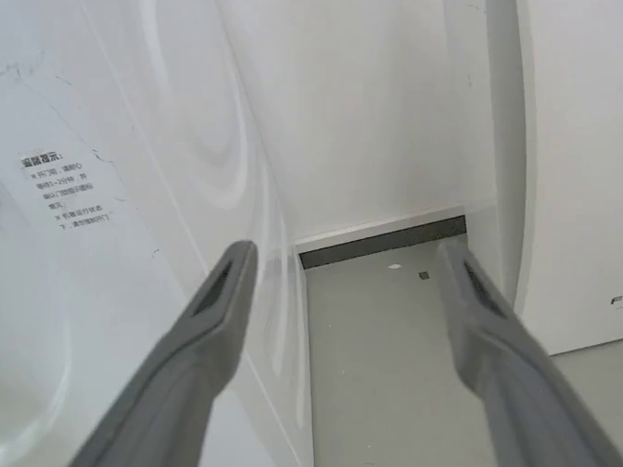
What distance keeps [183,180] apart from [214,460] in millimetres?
248

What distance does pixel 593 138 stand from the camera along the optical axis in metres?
0.415

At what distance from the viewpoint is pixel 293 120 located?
78.7 cm

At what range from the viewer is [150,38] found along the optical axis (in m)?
0.359

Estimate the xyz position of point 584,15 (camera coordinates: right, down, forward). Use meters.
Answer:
(0.227, -0.182, 0.358)

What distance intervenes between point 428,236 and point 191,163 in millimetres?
622

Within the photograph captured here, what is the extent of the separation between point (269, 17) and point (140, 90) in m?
0.454

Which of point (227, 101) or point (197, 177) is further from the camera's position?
point (227, 101)

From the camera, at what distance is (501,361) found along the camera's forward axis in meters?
0.079

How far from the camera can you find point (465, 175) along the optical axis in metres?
0.639

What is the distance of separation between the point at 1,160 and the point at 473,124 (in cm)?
46.6

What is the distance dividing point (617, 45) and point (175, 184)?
0.387 metres

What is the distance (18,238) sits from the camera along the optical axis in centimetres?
30.2

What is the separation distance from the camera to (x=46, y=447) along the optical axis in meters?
0.386

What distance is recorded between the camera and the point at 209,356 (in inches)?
3.26

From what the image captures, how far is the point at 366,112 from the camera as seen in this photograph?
777mm

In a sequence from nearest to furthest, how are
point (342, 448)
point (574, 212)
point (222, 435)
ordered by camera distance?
point (222, 435), point (574, 212), point (342, 448)

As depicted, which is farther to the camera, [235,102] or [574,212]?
[235,102]

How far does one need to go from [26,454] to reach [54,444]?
31mm

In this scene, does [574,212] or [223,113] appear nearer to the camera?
[574,212]

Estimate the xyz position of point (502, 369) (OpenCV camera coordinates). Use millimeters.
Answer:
(34, 24, 78)

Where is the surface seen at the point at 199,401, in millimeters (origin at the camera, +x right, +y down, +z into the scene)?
(-18, 28, 76)

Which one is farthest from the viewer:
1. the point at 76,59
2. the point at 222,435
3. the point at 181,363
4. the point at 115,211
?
the point at 222,435
